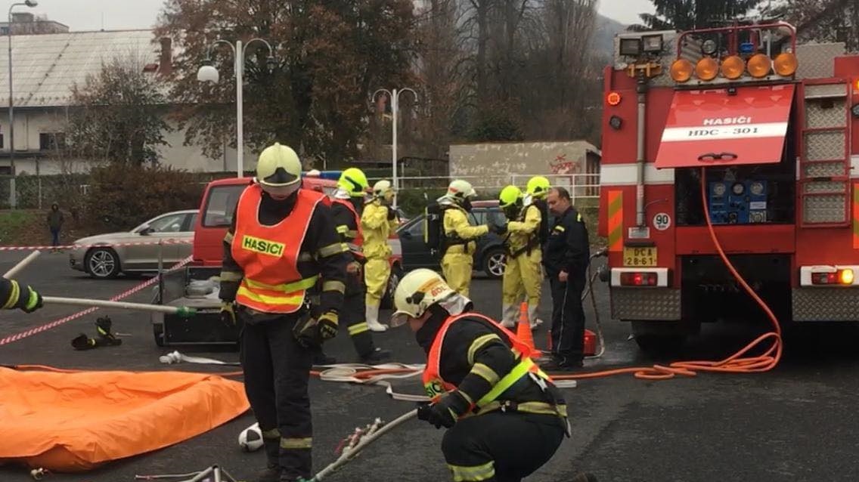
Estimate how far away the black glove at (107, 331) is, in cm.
1047.7
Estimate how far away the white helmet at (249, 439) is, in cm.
601.2
